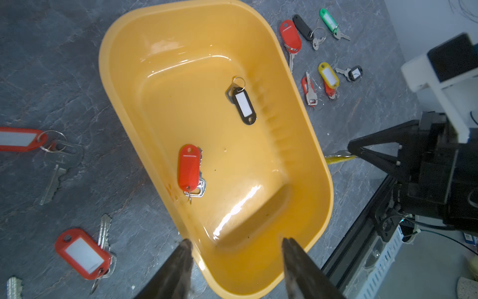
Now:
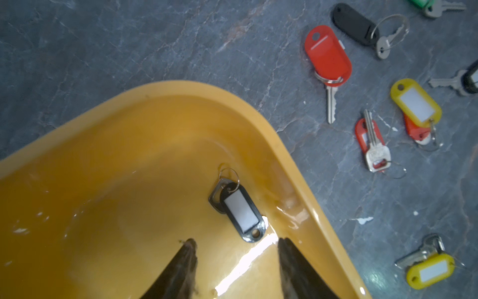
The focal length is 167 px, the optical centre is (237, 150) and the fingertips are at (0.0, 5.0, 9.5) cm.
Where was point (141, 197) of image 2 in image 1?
[186, 82]
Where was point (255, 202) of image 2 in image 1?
[251, 101]
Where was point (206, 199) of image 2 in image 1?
[224, 93]
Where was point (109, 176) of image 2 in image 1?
[170, 60]
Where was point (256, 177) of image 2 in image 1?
[256, 83]
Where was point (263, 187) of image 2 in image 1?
[259, 90]
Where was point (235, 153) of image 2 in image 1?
[243, 70]
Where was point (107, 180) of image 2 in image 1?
[168, 63]
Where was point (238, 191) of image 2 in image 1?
[243, 92]
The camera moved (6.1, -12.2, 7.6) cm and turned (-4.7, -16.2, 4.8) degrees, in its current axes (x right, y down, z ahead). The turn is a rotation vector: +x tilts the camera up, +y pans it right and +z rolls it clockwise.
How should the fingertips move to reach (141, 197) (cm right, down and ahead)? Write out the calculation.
In image 1: (186, 82)
Lens distortion: small
Corrected for the turn = (186, 82) rotated by (4.7, 16.2, -4.8) degrees = (228, 72)
Parallax in y = 72 - 197 = -125 px
Pixels from centre = 72 - 150 = -78 px
Depth = (focal length × move down - pixels from centre × move ahead) / parallax = (167 × (-12.2) - (-78) × 7.6) / (-125) = (-2037.4 - (-592.8)) / (-125) = -1444.6 / (-125) = 11.6 cm
Right of the camera ≈ -6.6 cm
Down from the camera ≈ 3.1 cm
From the fingertips = (right, down, depth) - fingertips = (-6.6, 3.1, 11.6) - (0.0, 5.0, 9.5) = (-6.6, -1.9, 2.1) cm
Between the fingers? no
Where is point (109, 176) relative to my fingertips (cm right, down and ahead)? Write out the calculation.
In image 1: (170, 60)
Lens distortion: small, but non-square pixels can throw off triangulation
Estimated depth ≈ 11.6 cm
Right of the camera = (x - centre x) × depth / focal length = (109 - 237) × 11.6 / 167 = -8.9 cm
Down from the camera = (y - centre y) × depth / focal length = (176 - 150) × 11.6 / 167 = 1.8 cm
From the fingertips = (right, down, depth) - fingertips = (-8.9, 1.8, 11.6) - (0.0, 5.0, 9.5) = (-8.9, -3.2, 2.1) cm
Between the fingers? no
